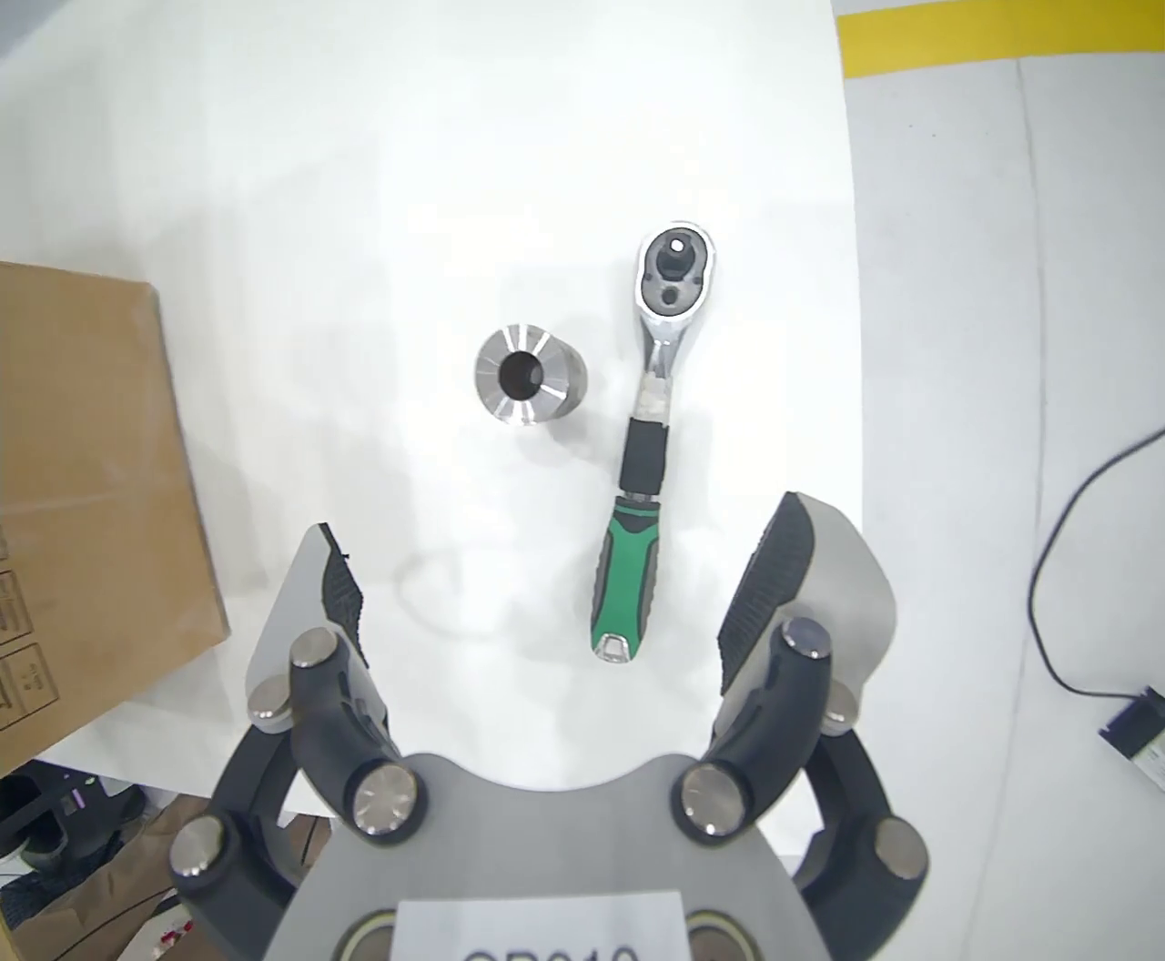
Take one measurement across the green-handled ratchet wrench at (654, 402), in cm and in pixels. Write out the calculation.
Real size ~ 20.3 cm
Edge pixels: (616, 662), (681, 222)
Apparent size = sqrt((681 - 616)**2 + (662 - 222)**2) = 445 px
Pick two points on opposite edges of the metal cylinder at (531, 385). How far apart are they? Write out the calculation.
Real size ~ 3.8 cm
Edge pixels: (531, 325), (531, 423)
Apparent size = 423 - 325 = 98 px
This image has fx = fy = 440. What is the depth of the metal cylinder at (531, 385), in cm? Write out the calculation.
Distance = focal length * real size / apparent size = 440 * 3.8 / 98 = 17.1 cm
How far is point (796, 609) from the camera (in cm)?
7.8
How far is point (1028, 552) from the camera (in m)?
0.714
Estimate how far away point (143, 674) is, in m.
0.237
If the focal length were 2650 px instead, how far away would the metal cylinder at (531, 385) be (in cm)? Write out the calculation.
Distance = focal length * real size / apparent size = 2650 * 3.8 / 98 = 102.8 cm
